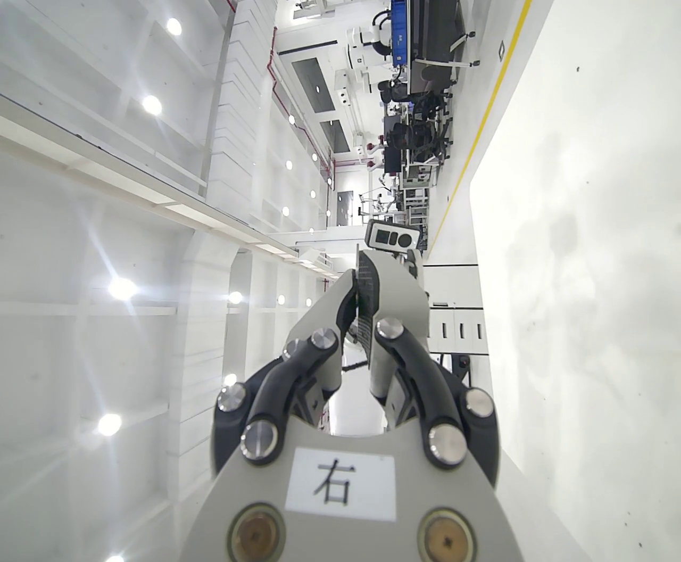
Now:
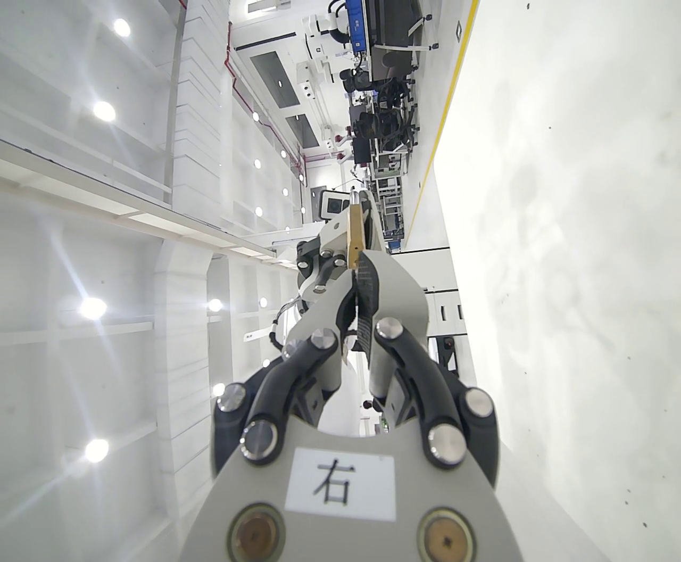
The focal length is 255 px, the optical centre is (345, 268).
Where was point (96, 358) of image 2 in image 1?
[120, 337]
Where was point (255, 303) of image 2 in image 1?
[273, 300]
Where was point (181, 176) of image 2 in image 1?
[216, 171]
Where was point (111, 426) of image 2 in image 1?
[125, 403]
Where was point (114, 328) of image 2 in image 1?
[141, 309]
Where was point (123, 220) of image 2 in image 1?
[159, 208]
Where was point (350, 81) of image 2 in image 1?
[387, 92]
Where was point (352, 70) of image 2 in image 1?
[390, 81]
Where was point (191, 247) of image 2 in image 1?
[219, 240]
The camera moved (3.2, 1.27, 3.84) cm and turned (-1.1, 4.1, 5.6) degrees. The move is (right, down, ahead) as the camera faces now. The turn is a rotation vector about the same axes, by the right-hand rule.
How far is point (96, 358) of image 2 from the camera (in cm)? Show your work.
Match in image 1: (120, 337)
Lens distortion: too large to triangulate
Estimated depth ≈ 266.1 cm
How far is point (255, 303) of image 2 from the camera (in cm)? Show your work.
Match in image 1: (273, 300)
Lens distortion: small
Corrected for the turn = (273, 300) rotated by (1.1, -4.1, -5.6) degrees = (256, 304)
Shift in x = 256 − 255 = 1 px, too small to triangulate
Estimated depth ≈ 512.5 cm
